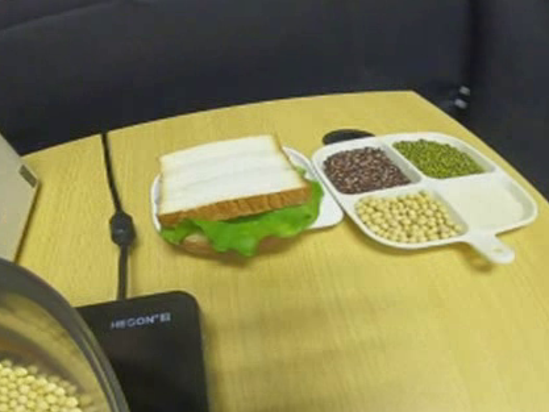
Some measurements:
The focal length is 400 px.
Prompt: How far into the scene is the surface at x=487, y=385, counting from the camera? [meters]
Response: approximately 0.180 m

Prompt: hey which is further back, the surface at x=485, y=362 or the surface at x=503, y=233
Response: the surface at x=503, y=233

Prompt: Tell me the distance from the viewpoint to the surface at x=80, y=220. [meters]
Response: approximately 0.304 m

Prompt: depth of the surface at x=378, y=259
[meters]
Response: approximately 0.250 m

